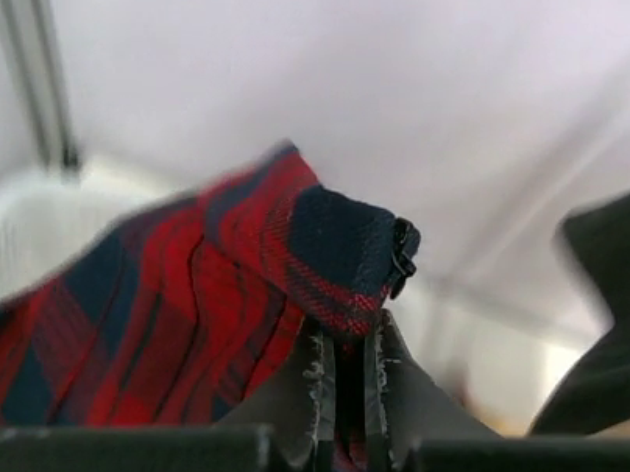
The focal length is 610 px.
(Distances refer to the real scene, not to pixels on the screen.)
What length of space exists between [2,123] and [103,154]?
0.322ft

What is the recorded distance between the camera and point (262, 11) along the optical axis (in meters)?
0.425

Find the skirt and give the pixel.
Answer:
(169, 302)

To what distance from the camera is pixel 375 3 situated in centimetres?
39.2

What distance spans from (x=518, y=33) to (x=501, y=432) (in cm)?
36.0

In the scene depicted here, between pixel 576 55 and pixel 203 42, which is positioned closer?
pixel 576 55

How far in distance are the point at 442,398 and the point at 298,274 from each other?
0.046m

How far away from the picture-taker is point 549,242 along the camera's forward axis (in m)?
0.526

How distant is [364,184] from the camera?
21.31 inches

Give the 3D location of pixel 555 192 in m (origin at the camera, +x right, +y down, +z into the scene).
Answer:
(0.195, -0.036, 0.478)

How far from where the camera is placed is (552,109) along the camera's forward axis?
417 millimetres

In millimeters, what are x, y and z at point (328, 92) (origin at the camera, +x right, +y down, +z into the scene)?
(10, -110, 467)

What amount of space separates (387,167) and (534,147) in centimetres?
12.3

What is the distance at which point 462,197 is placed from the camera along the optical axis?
1.687ft

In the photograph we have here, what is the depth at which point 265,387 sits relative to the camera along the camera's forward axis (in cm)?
9.5

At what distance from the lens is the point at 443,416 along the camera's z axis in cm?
8.1

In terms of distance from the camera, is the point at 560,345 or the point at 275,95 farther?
the point at 560,345

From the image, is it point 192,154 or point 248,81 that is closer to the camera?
point 248,81
